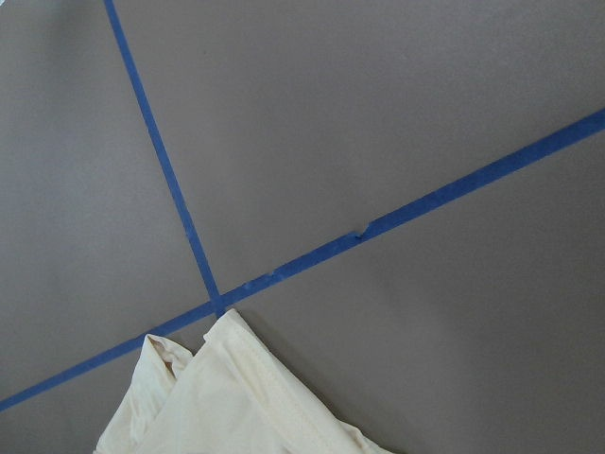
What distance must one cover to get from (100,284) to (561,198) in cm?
36.8

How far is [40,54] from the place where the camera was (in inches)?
17.54

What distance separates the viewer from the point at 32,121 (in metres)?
0.45

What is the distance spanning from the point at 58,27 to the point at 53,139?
0.11 metres

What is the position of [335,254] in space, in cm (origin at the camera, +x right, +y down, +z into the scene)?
(2.1, 2.0, 29.4)

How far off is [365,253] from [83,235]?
277 mm

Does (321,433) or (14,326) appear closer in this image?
(321,433)

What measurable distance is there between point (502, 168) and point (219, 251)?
20.5 cm

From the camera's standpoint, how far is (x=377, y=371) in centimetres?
28.1

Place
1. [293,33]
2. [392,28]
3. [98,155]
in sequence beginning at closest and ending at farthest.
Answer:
[392,28] → [293,33] → [98,155]

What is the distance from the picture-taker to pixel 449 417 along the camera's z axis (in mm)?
260

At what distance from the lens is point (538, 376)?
0.785ft

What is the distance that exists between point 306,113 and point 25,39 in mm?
354

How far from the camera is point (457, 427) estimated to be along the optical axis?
258mm

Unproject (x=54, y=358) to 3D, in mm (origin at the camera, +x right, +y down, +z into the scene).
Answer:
(-244, 130, 427)

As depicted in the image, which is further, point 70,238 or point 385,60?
point 70,238

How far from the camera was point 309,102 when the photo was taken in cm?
30.2

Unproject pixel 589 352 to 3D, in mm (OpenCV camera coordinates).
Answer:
(150, 67, 229)

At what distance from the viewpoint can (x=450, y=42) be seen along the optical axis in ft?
0.85

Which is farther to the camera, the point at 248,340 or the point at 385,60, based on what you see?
the point at 248,340

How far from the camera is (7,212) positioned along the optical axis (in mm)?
468

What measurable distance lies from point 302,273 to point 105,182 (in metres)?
0.21

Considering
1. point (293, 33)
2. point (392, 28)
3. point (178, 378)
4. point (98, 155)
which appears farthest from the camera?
point (98, 155)
